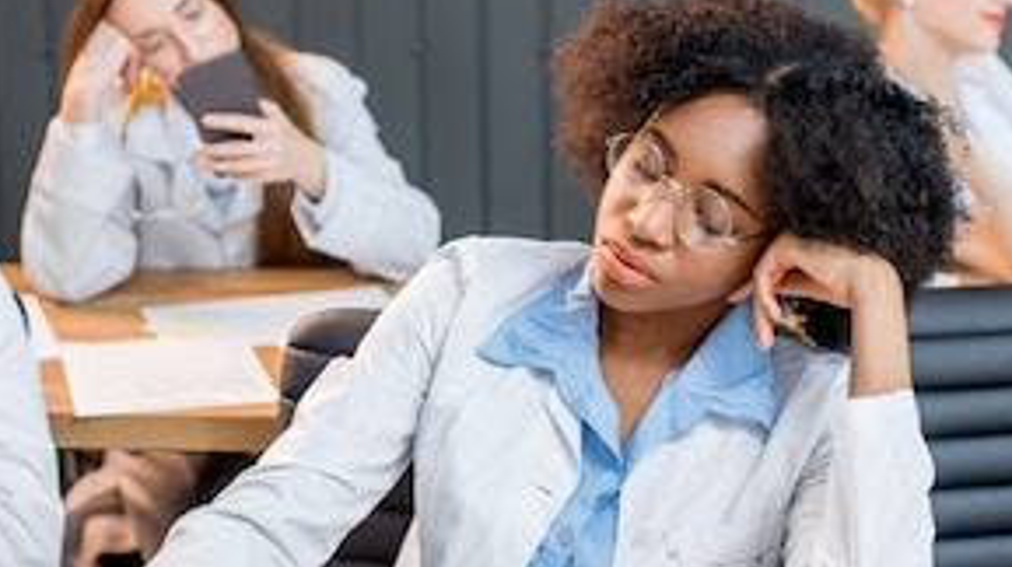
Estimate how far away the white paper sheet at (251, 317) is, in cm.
321.9
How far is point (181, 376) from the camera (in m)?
2.885
